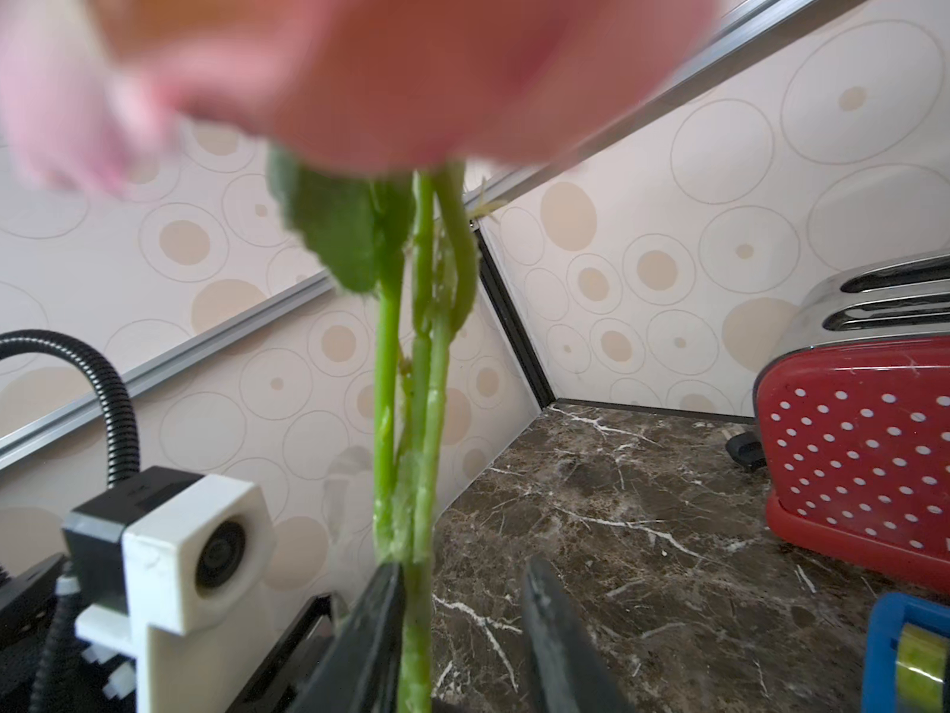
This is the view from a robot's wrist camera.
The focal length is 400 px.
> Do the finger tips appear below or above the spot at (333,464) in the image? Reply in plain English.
In the image, the finger tips are below the spot at (333,464).
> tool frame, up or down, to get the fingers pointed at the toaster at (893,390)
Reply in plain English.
The gripper should go down.
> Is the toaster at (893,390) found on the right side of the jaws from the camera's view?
Yes.
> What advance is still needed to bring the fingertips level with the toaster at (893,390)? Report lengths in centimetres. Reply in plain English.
Roughly 16.4 centimetres.
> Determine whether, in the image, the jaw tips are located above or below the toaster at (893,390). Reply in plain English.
The jaw tips appear below the toaster at (893,390) in the image.
